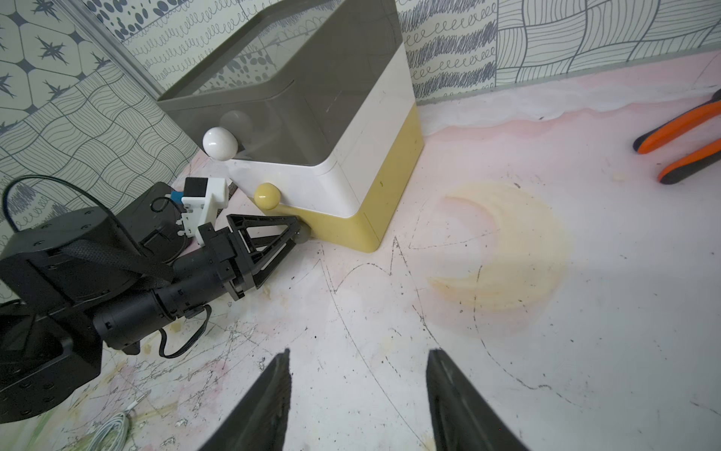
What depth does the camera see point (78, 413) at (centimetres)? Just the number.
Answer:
35.6
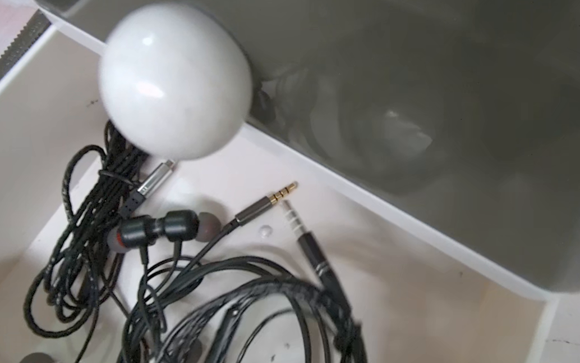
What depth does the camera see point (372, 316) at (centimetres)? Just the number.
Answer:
15.1
